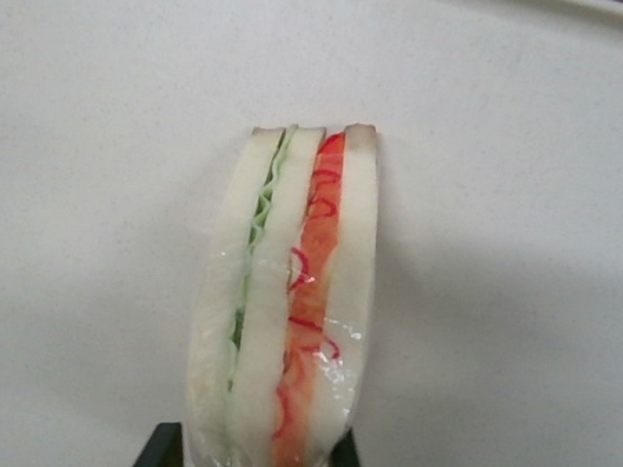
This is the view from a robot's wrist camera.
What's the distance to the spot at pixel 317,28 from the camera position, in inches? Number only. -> 7.7
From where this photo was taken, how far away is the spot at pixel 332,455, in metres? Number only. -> 0.133
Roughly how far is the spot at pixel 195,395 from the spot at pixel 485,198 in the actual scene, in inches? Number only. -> 4.9
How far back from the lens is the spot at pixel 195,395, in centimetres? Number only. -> 14.0
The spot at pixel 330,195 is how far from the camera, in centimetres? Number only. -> 16.8
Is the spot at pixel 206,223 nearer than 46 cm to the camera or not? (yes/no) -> Yes
